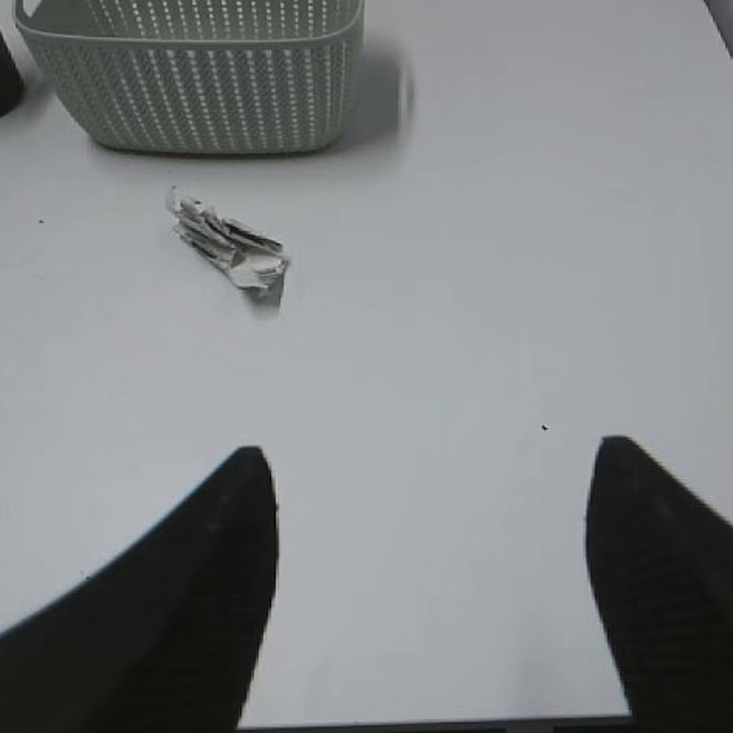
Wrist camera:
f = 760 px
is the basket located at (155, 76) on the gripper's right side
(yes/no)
no

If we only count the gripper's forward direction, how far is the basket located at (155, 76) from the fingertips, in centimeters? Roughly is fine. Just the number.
37

